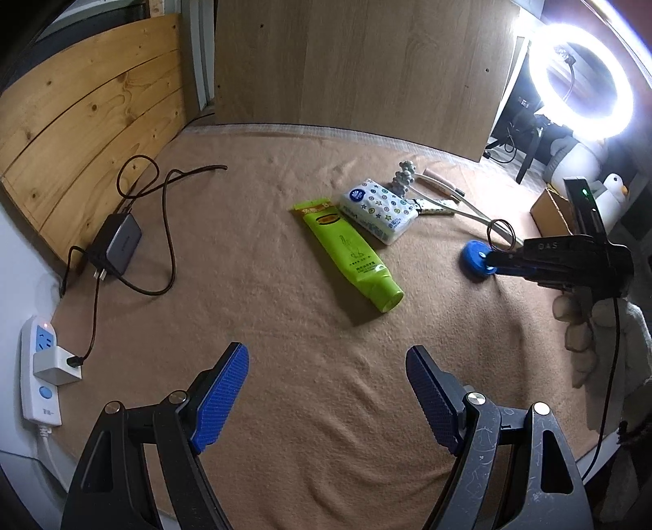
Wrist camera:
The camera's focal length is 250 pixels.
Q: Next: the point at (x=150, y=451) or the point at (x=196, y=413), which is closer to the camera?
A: the point at (x=196, y=413)
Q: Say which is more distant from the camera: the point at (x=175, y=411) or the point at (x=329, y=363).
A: the point at (x=329, y=363)
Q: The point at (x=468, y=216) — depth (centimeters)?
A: 29.8 centimeters
